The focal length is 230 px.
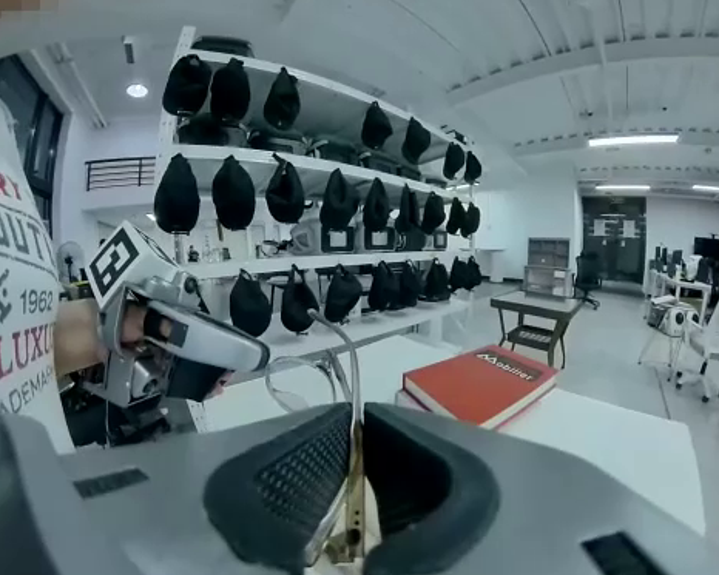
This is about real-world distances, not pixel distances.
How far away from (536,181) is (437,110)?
302.3 centimetres

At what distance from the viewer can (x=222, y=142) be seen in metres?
0.79

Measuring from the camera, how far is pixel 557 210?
3558 millimetres

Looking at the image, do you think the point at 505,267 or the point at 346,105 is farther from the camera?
the point at 505,267

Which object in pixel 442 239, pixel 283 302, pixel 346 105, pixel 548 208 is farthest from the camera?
pixel 548 208

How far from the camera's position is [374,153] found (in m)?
1.28

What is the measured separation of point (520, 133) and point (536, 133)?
24.6 centimetres

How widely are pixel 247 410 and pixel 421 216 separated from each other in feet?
4.53

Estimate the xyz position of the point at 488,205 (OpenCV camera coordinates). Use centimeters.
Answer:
(286.2, -181.8, 462.1)

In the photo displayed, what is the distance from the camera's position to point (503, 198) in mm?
4321

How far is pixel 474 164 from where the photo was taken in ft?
4.98

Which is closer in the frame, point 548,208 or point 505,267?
point 548,208

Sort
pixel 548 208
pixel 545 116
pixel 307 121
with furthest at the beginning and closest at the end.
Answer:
pixel 548 208, pixel 545 116, pixel 307 121

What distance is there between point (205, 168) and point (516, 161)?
4.70 meters

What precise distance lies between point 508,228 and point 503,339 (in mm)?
3712

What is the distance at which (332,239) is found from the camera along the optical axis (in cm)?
118.1

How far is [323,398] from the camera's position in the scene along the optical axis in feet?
1.47

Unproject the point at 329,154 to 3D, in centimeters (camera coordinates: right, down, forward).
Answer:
(-15.6, -68.1, 109.5)

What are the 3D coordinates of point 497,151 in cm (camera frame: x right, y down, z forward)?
(228.0, -224.8, 318.7)

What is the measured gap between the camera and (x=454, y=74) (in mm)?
1798

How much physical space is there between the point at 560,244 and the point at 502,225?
127.8 centimetres

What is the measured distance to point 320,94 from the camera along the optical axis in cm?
91.7

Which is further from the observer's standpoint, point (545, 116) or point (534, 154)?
point (534, 154)
